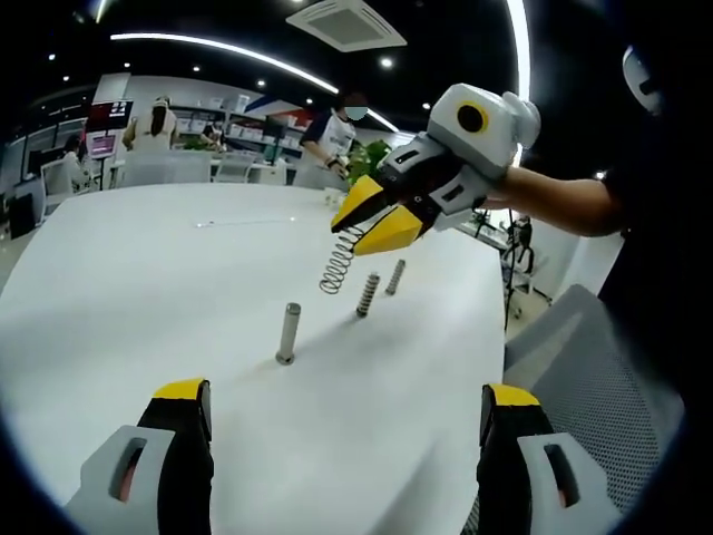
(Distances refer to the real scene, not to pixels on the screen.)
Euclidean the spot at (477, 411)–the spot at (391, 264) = 14.3 in
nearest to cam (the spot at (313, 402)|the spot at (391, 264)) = The spot at (313, 402)
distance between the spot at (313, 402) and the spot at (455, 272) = 21.8 in
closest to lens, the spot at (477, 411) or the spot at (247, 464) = The spot at (247, 464)
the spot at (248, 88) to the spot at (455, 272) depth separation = 111.1 in
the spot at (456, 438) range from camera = 6.1 in
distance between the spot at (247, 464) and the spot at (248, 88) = 223.9 in
